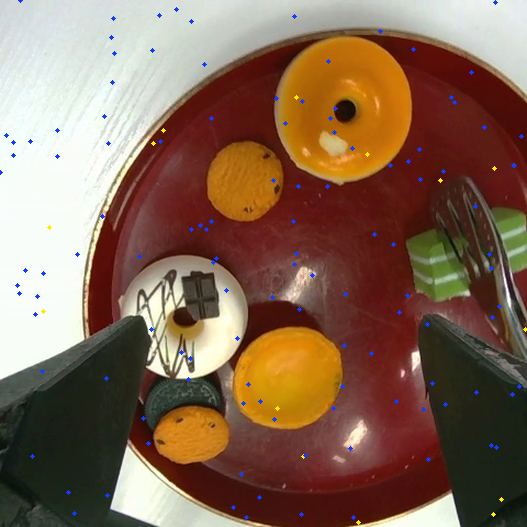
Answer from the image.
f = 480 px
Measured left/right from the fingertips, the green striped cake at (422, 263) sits 3.2 inches to the right.
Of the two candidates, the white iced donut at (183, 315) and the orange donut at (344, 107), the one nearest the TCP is the white iced donut.
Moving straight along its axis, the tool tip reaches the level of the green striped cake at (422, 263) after 3.8 inches.
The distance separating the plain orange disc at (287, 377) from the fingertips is 4.9 inches.
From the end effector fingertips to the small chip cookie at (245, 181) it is 5.0 inches.
